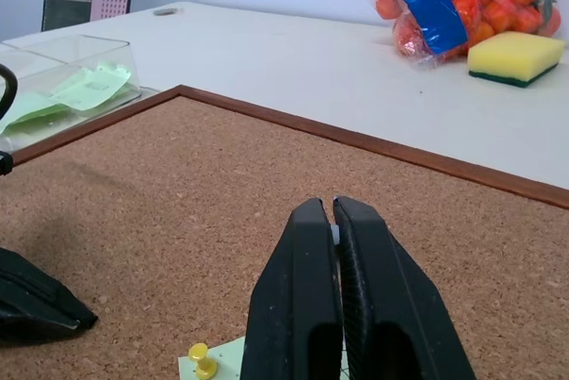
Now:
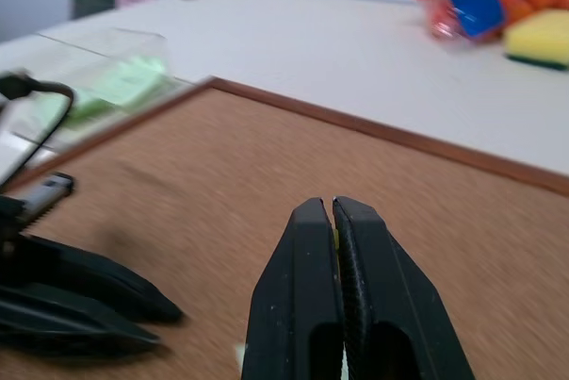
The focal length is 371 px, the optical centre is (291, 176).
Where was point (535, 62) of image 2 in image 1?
[496, 79]
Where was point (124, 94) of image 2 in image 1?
[86, 100]
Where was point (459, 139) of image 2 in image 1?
[424, 146]
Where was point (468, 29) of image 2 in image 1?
[433, 47]
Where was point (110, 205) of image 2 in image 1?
[60, 206]
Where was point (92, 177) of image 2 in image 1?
[43, 179]
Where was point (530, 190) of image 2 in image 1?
[492, 192]
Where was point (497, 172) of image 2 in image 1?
[460, 175]
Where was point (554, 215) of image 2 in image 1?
[515, 216]
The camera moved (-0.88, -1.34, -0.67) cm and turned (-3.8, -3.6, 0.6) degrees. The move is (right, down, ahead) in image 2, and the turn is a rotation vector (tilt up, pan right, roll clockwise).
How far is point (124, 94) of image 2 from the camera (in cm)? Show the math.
In image 1: (86, 100)
Lens distortion: small
Corrected for the turn = (86, 100) rotated by (3.8, 3.6, -0.6) degrees = (112, 79)
Parallax in y = 79 − 94 = -15 px
Pixels from centre = 79 − 176 = -97 px
Depth = (focal length × move down − pixels from centre × move ahead) ÷ parallax = (371 × (-1.34) − (-97) × (-0.67)) ÷ (-15) = (-497.14 − 64.99) ÷ (-15) = -562.13 ÷ (-15) = 37.5 cm
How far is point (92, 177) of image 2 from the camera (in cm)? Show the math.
In image 1: (43, 179)
Lens distortion: small
Corrected for the turn = (43, 179) rotated by (3.8, 3.6, -0.6) degrees = (75, 157)
Parallax in y = 157 − 177 = -20 px
Pixels from centre = 157 − 176 = -19 px
Depth = (focal length × move down − pixels from centre × move ahead) ÷ parallax = (371 × (-1.34) − (-19) × (-0.67)) ÷ (-20) = (-497.14 − 12.73) ÷ (-20) = -509.87 ÷ (-20) = 25.5 cm
